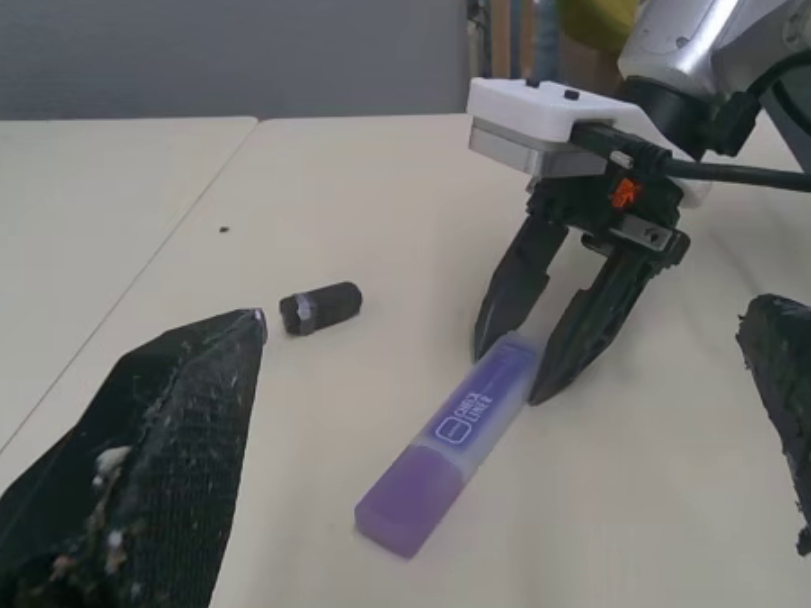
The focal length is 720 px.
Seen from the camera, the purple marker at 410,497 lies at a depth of 0.264 m.
